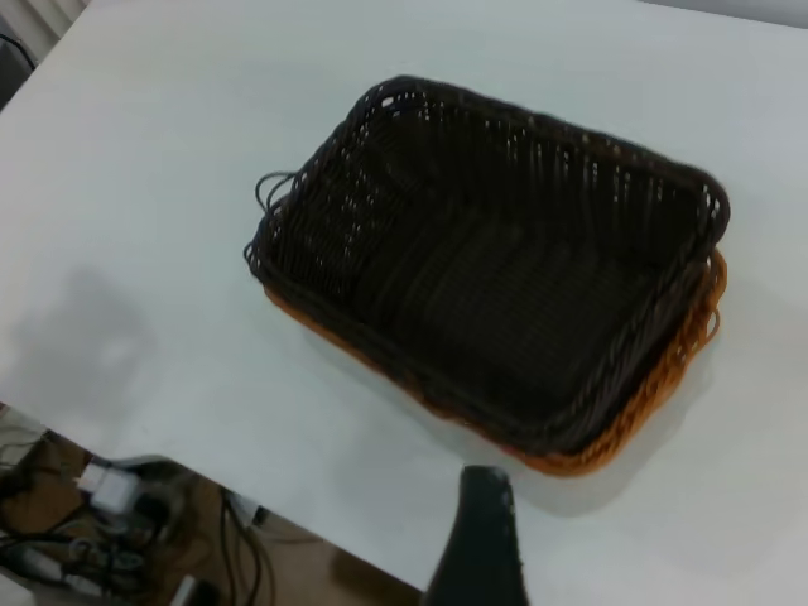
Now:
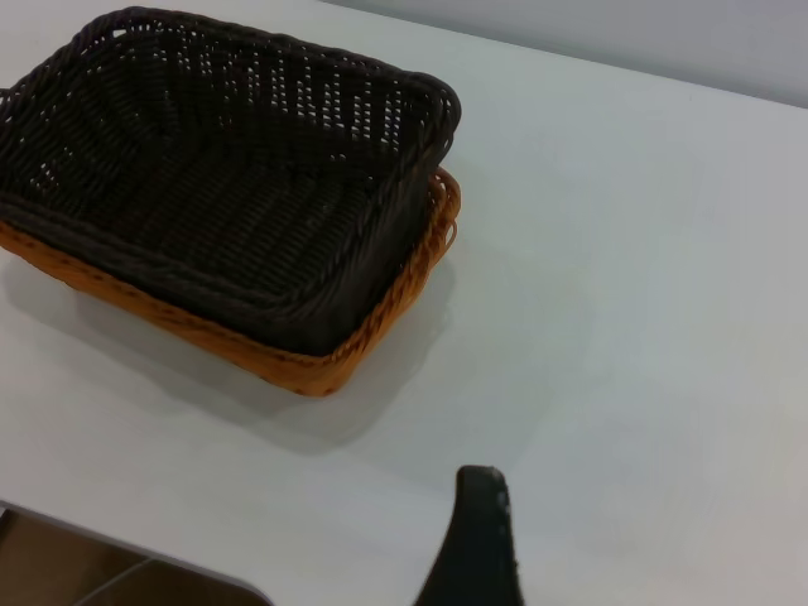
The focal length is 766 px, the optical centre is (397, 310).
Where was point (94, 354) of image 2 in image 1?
[371, 403]
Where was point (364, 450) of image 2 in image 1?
[613, 525]
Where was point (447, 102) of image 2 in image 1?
[715, 203]
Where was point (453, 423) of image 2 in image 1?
[707, 508]
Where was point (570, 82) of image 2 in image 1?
out of view
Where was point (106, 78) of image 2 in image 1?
[379, 144]
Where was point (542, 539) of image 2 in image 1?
out of view
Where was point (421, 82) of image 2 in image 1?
[685, 177]
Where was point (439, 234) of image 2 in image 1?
[700, 322]
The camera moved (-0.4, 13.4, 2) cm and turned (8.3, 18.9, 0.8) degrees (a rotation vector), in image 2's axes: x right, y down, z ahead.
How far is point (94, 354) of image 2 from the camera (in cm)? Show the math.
In image 1: (371, 403)
Lens distortion: small
With the camera's turn undone = (371, 403) rotated by (-8.3, -18.9, -0.8) degrees = (102, 533)
Shift in y = 533 - 354 = 179 px
Pixels from centre = 533 - 310 = 223 px
Depth = (focal length * move down - pixels from centre * move ahead) / shift = (766 * 13.4 - 223 * 2) / 179 = (10264.4 - 446) / 179 = 9818.4 / 179 = 54.9 cm
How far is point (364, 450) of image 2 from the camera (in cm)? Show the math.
In image 1: (613, 525)
Lens distortion: small
With the camera's turn undone = (613, 525) rotated by (-8.3, -18.9, -0.8) degrees = (362, 639)
Shift in y = 639 - 450 = 189 px
Pixels from centre = 639 - 310 = 329 px
Depth = (focal length * move down - pixels from centre * move ahead) / shift = (766 * 13.4 - 329 * 2) / 189 = (10264.4 - 658) / 189 = 9606.4 / 189 = 50.8 cm
